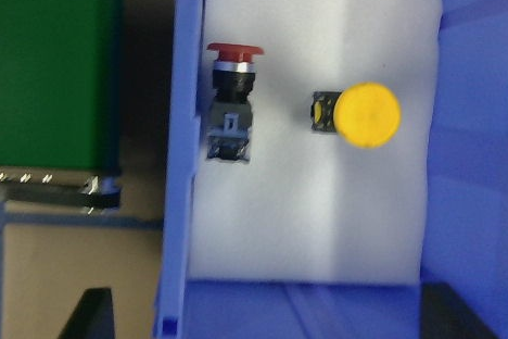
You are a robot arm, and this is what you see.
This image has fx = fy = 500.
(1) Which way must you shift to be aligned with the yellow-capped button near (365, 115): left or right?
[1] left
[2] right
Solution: [2] right
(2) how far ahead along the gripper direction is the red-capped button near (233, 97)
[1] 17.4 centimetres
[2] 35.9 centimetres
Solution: [1] 17.4 centimetres
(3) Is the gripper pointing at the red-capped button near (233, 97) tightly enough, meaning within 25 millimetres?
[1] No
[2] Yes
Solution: [1] No
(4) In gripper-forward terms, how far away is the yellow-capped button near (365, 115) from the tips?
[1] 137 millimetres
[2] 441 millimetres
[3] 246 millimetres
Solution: [1] 137 millimetres
